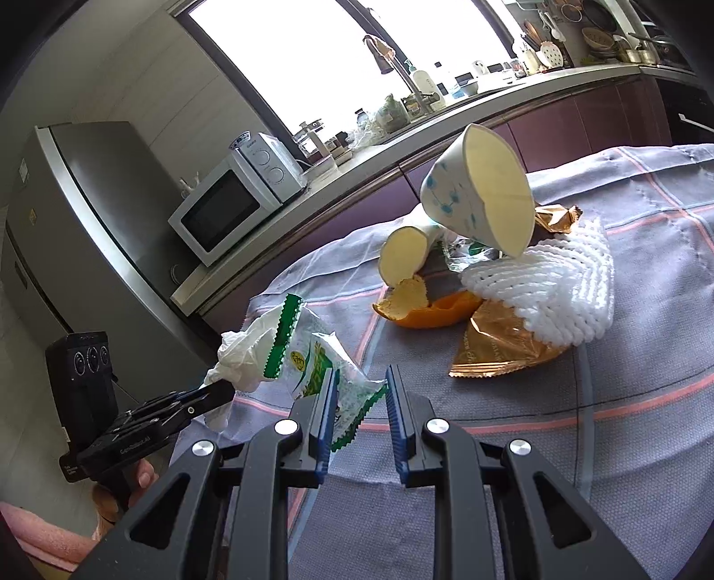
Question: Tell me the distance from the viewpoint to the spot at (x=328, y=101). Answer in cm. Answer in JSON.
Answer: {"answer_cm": 100.8}

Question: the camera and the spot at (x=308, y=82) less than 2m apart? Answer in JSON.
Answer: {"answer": true}

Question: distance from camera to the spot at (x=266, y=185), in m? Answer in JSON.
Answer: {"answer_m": 0.760}

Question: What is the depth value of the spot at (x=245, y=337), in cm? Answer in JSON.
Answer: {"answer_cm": 18.3}

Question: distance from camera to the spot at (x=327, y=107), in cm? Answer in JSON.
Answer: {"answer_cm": 102.4}

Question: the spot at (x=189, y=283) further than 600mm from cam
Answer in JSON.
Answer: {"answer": true}

